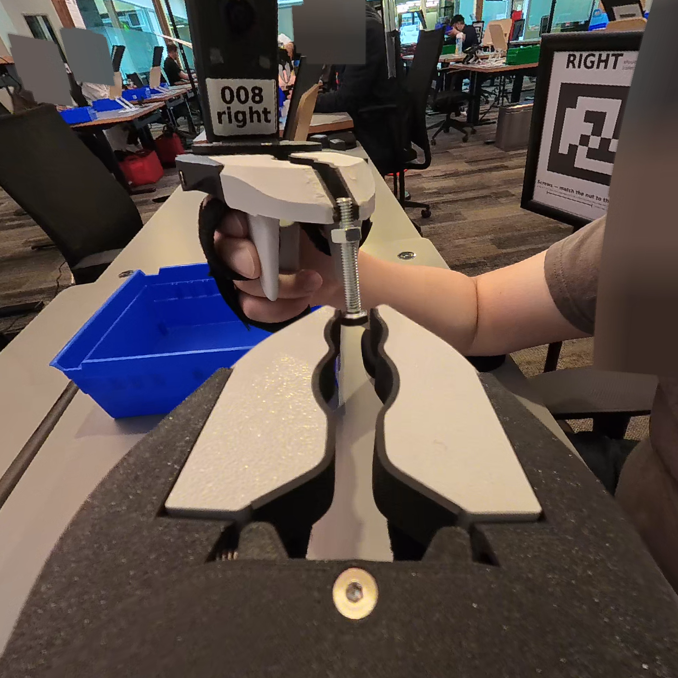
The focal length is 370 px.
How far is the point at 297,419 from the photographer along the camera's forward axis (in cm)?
8.2

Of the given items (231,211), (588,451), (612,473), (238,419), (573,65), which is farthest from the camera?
(573,65)

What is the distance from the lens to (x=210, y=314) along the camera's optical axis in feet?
1.985

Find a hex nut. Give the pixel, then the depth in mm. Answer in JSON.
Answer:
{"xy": [346, 234], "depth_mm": 122}

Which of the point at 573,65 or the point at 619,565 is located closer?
the point at 619,565

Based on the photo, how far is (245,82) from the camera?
213 millimetres

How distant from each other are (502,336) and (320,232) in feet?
0.890

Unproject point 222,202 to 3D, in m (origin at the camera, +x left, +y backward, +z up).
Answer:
(0.052, -0.169, 0.062)

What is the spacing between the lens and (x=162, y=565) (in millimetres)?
58

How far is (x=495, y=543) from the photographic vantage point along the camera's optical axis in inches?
2.30

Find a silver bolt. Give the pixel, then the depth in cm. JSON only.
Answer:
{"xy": [350, 274], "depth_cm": 12.8}

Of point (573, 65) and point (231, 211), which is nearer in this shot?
point (231, 211)

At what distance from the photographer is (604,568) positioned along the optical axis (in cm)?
5.5

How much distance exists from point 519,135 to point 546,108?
382.5 centimetres

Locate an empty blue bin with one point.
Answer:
(156, 350)

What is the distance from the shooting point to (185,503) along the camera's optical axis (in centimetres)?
6.6

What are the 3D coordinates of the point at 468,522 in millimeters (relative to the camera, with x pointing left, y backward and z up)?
(-22, -62, -31)

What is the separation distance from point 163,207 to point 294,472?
1.408 metres

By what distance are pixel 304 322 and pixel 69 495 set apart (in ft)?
1.375

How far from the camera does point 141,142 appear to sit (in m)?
4.497
